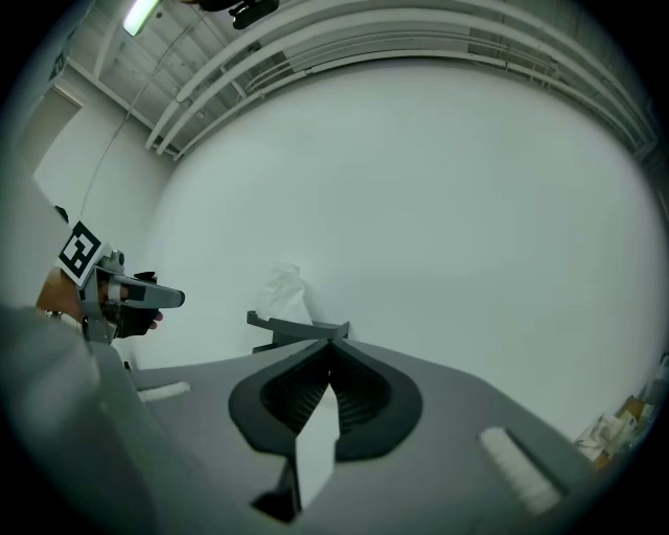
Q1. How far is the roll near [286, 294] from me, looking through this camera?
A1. approximately 28.6 cm

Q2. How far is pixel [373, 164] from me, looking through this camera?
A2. approximately 36.9 cm

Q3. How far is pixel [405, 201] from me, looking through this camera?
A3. approximately 32.6 cm

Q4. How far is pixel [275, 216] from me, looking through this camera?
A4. approximately 42.7 cm

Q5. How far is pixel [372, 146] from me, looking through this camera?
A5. approximately 38.5 cm

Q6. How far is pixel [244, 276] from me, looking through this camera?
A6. approximately 41.8 cm

